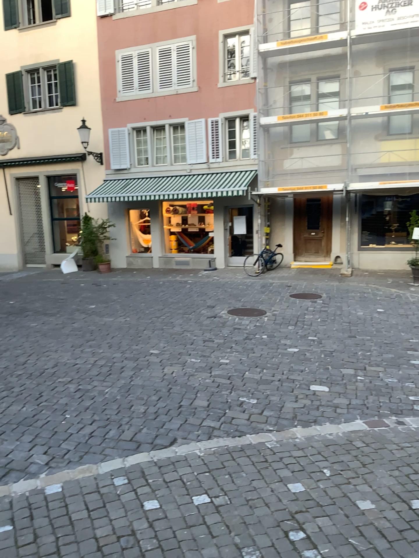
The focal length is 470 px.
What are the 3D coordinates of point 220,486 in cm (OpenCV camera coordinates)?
(8, 150, 327)

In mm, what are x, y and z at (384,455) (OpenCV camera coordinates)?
(1380, 1439, 3666)

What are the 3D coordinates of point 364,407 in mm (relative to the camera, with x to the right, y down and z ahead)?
(1531, 1325, 4578)

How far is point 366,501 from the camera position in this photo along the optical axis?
10.1ft

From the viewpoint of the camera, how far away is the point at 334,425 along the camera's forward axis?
166 inches

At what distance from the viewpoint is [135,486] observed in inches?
130

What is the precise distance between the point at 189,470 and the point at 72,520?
91 cm

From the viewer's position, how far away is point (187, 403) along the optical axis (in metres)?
4.72

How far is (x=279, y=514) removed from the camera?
9.62 feet

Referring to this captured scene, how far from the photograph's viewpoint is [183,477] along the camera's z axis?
340 cm

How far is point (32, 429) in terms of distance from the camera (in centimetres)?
416

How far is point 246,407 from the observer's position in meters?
4.62

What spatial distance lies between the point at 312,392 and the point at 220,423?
3.96ft

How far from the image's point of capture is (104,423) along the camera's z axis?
4293 mm
